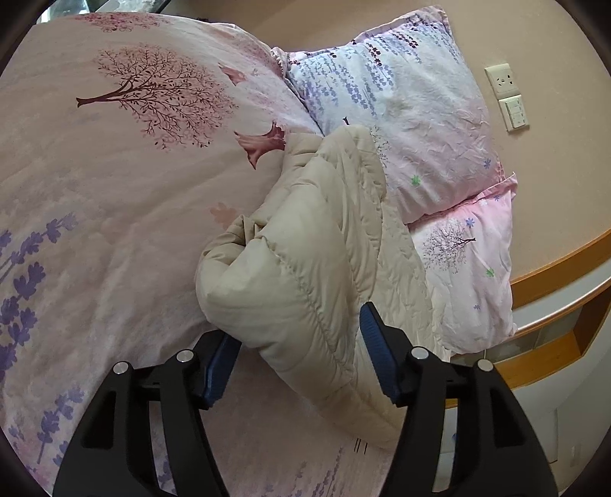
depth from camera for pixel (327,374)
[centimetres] 10.6cm.
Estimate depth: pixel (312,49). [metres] 0.338m.
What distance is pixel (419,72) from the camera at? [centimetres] 30.4cm.
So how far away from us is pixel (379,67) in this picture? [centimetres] 31.5cm.
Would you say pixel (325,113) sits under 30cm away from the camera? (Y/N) N.
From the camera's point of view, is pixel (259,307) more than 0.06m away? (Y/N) Y.
